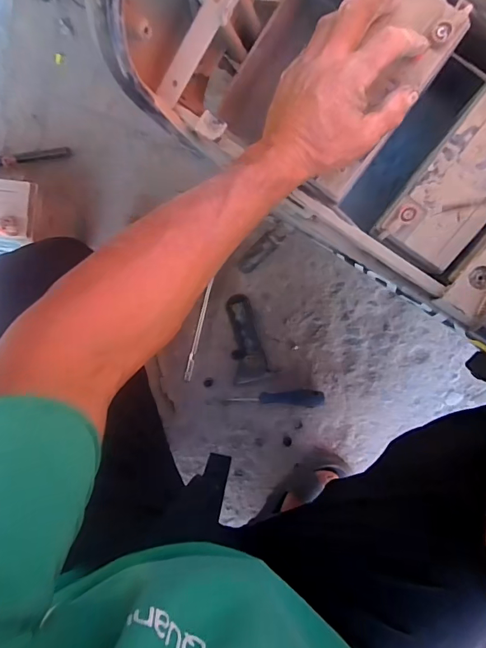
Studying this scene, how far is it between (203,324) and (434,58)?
0.47m

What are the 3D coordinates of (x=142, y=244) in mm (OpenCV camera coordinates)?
(-69, -55, 295)

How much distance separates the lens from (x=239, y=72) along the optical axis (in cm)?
50.3

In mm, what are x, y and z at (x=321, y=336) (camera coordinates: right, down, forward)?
(127, 20, 695)

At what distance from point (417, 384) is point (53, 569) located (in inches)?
23.79

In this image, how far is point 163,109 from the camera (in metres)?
0.40

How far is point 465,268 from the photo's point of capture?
1.249ft

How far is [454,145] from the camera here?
37.3 centimetres

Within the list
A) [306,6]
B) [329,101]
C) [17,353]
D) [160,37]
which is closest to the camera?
[17,353]

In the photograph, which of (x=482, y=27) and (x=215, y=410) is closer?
(x=482, y=27)

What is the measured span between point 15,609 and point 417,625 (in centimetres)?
34.5

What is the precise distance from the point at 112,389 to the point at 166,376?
42.9cm

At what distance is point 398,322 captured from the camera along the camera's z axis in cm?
68.1

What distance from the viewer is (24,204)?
558 mm

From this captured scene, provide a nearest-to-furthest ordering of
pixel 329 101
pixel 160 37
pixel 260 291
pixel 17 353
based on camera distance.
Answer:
pixel 17 353, pixel 329 101, pixel 160 37, pixel 260 291

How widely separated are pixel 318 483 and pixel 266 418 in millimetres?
129

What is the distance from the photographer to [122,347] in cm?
29.0

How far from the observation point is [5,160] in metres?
0.66

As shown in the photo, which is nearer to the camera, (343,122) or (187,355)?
(343,122)

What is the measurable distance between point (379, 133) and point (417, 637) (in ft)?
1.42

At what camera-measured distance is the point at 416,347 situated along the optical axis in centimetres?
67.7

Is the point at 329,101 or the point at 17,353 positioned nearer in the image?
the point at 17,353

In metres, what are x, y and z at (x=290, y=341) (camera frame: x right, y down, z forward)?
(0.077, 0.028, 0.702)
